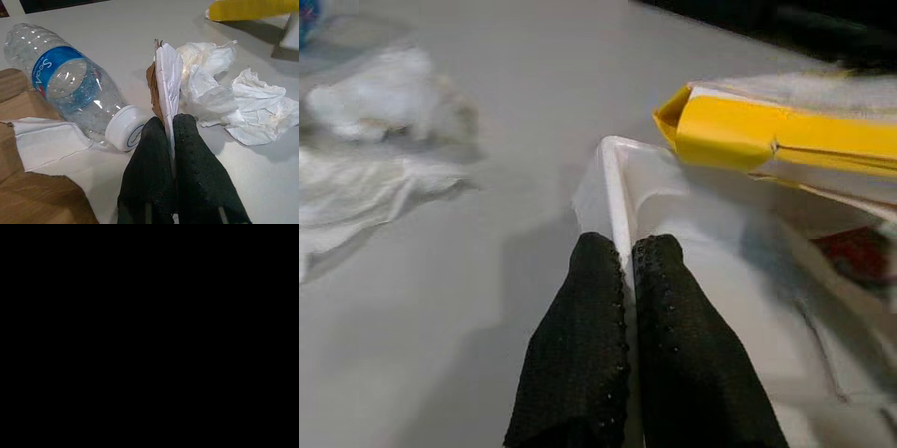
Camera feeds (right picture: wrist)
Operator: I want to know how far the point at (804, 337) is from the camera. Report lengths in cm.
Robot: roughly 12.8 cm
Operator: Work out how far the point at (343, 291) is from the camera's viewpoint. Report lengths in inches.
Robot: roughly 4.4 in
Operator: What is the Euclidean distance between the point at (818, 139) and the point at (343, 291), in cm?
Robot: roughly 14.5 cm
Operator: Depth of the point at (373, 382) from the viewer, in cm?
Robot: roughly 9.5 cm
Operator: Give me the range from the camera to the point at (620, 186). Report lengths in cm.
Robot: roughly 11.3 cm
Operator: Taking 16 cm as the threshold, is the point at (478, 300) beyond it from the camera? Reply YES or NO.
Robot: NO
